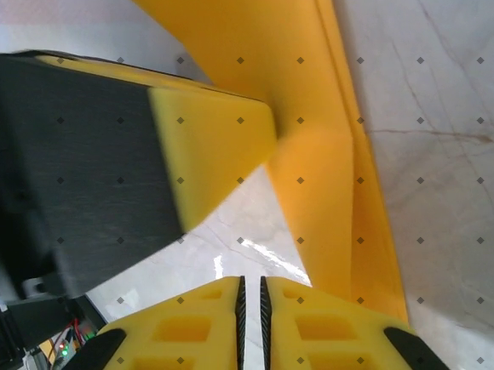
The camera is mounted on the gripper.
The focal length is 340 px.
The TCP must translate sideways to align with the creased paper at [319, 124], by 19 millimeters right.
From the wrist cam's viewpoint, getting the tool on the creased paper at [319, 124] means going up.
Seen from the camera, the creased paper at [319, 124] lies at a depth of 93 millimeters.
